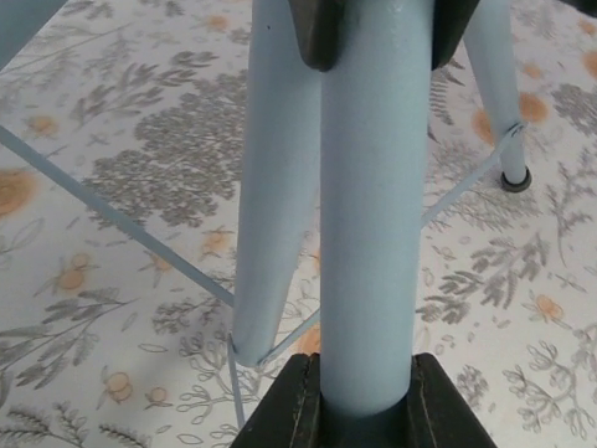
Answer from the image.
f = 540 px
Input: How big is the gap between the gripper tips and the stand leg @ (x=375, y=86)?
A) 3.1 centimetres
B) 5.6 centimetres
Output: B
